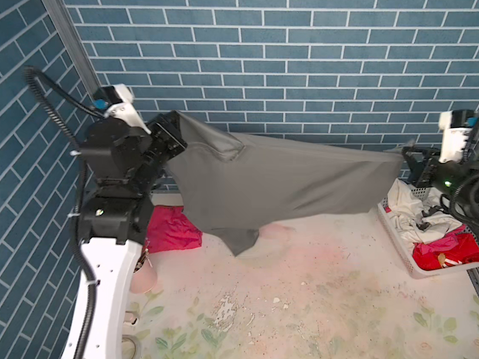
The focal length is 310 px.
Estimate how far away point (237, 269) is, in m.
1.019
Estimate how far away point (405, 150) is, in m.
0.651
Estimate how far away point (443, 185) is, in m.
0.557
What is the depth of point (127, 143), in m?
0.426
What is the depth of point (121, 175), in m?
0.433
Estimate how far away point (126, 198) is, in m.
0.468
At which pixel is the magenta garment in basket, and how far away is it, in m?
(435, 245), 1.010 m
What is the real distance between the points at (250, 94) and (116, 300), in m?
0.742
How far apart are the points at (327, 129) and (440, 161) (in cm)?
54.2
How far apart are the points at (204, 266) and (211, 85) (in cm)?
56.1
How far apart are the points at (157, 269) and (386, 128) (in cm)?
89.0
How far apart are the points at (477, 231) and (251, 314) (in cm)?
64.4
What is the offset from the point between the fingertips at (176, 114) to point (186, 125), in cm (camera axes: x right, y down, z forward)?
1.4, 1.6, 1.8
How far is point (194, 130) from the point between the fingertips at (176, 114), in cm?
4.3
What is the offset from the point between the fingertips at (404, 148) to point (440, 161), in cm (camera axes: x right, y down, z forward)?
3.1, 4.2, -8.8
